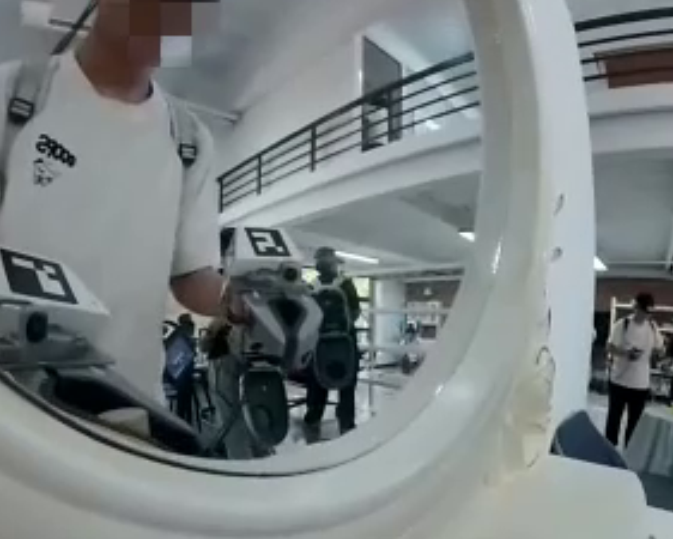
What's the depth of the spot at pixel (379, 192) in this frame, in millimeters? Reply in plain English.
The camera sees the spot at pixel (379, 192) at a depth of 3842 mm.
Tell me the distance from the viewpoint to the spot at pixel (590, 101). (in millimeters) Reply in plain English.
The spot at pixel (590, 101) sits 2505 mm from the camera.
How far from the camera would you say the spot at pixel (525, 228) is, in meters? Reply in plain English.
From the lens, the spot at pixel (525, 228) is about 0.324 m away.
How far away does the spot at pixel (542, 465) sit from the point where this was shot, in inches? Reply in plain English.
The spot at pixel (542, 465) is at a depth of 13.8 in.
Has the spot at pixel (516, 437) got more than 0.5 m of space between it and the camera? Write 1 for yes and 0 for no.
0
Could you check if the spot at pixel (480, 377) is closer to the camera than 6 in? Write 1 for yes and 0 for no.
0
